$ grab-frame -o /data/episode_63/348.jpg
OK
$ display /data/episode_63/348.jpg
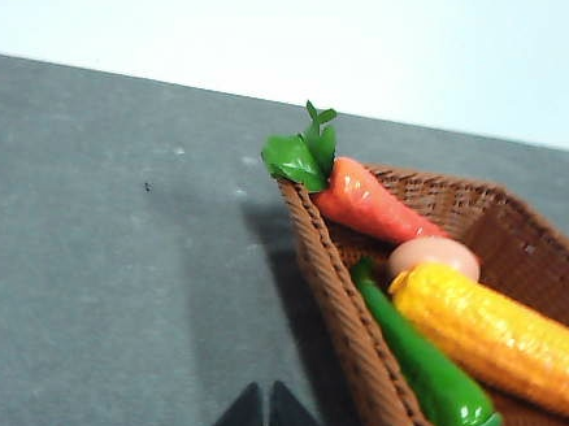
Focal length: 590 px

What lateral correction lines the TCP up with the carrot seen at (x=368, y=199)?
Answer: 6.5 centimetres right.
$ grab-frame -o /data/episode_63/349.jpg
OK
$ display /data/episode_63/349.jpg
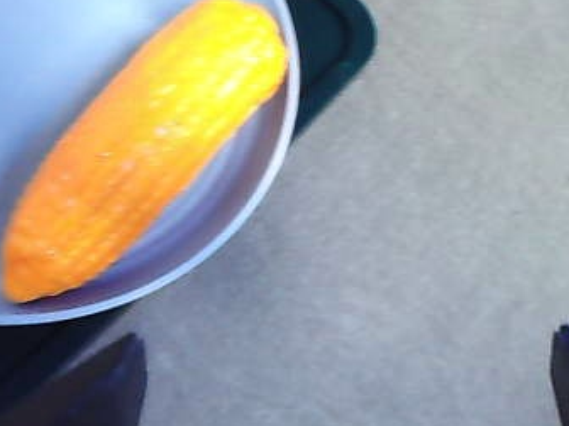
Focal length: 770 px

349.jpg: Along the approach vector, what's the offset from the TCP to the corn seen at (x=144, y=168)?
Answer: 14.5 centimetres.
